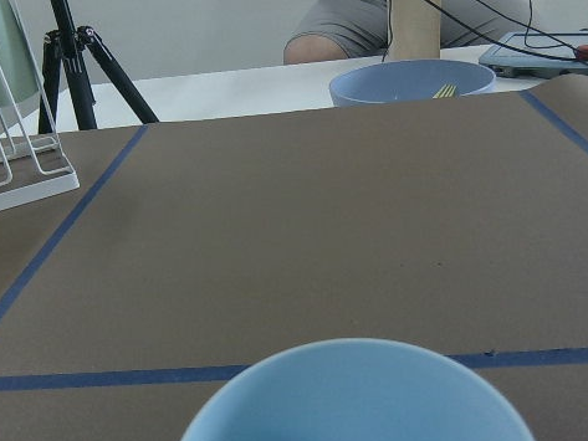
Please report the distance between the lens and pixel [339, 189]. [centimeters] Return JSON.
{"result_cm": 44}

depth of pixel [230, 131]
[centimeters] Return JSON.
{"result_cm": 59}

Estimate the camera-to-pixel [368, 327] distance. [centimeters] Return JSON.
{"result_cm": 29}

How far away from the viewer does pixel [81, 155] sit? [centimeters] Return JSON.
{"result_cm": 57}

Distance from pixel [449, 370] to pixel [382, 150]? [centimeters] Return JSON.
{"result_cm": 38}

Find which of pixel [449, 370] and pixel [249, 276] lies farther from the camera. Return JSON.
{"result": "pixel [249, 276]"}

